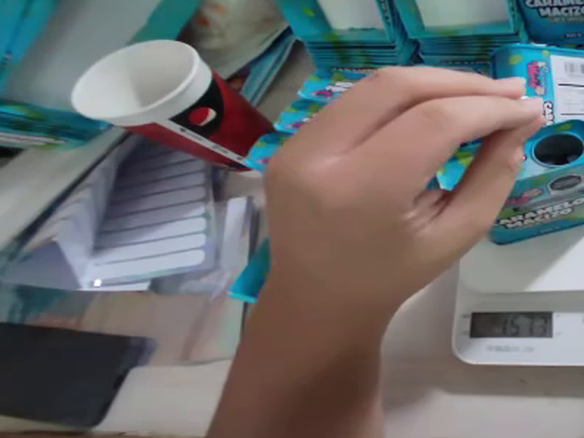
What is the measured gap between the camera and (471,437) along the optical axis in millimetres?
272

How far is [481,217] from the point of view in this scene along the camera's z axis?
16.2cm

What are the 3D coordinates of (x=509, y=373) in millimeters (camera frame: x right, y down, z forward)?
(124, 131, 273)

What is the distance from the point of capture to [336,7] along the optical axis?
1.457ft

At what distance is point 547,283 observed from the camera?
25.5cm

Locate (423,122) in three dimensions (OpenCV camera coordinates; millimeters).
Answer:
(33, -36, 132)

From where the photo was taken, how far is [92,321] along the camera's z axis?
514mm

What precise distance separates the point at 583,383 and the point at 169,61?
387mm

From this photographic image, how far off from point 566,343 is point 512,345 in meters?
0.033

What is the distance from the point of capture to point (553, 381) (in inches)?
10.03

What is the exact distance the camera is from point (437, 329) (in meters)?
0.312

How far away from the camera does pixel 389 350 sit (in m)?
0.327

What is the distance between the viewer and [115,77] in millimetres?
413

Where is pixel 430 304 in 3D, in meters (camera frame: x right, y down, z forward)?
(0.086, 0.079, 0.322)
